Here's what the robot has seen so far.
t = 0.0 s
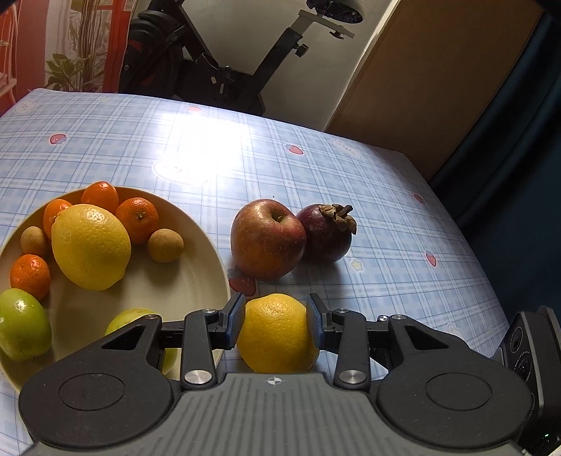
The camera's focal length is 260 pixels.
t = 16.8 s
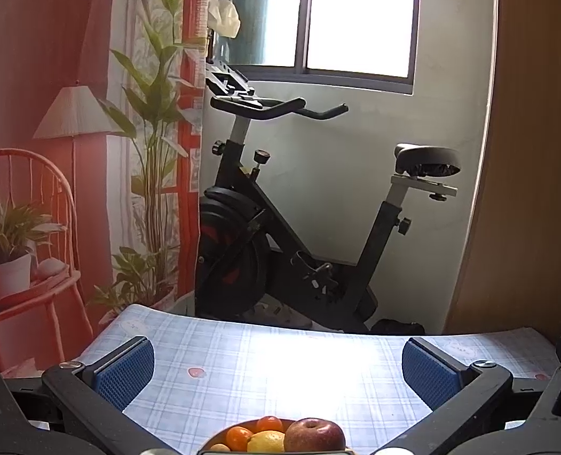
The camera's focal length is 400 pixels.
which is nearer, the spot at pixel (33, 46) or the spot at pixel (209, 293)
the spot at pixel (33, 46)
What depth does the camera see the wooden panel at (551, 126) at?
65.9cm
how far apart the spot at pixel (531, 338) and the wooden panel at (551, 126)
45.0cm
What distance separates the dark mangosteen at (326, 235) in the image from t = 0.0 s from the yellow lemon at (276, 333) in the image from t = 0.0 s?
11.8cm
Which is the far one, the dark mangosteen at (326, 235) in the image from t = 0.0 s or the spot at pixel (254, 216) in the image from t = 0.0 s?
the dark mangosteen at (326, 235) in the image from t = 0.0 s
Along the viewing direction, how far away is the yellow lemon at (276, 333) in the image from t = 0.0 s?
13.5cm
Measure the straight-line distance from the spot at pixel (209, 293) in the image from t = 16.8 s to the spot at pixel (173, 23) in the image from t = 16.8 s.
99.2cm
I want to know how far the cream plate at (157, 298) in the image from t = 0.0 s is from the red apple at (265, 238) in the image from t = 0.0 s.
9.5cm
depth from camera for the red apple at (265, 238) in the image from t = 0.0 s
19.2cm
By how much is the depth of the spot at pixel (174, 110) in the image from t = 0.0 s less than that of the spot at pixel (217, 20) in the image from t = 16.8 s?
110.2cm
